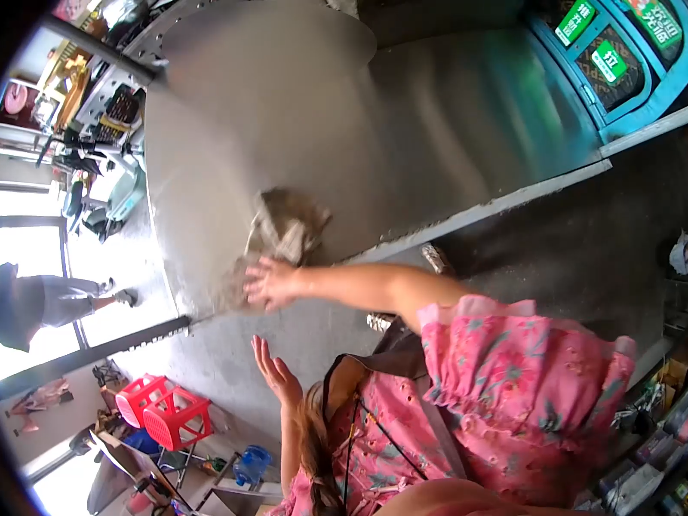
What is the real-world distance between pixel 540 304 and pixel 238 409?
198.5 centimetres

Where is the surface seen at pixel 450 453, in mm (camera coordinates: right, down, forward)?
(70, 136, 137)

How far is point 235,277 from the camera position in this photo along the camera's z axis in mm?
563

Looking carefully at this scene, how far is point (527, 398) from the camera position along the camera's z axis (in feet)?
0.363

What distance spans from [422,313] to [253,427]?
6.183 feet

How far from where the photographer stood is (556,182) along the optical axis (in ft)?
1.418

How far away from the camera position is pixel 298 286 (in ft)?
1.503

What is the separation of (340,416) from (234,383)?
4.980ft

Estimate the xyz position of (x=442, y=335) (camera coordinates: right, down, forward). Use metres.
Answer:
(0.074, 0.059, 0.187)

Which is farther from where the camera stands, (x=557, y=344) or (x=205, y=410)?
(x=205, y=410)

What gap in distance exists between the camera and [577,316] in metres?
0.996

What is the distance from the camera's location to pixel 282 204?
522 millimetres

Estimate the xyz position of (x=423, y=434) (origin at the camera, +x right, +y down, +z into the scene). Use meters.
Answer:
(0.059, 0.141, 0.172)

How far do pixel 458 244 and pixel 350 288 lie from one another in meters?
0.984

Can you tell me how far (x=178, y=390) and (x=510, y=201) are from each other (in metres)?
2.262

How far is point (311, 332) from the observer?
1.361 meters

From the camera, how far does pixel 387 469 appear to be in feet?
0.530

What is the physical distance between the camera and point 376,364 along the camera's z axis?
0.267 metres

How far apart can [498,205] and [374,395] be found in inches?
17.12
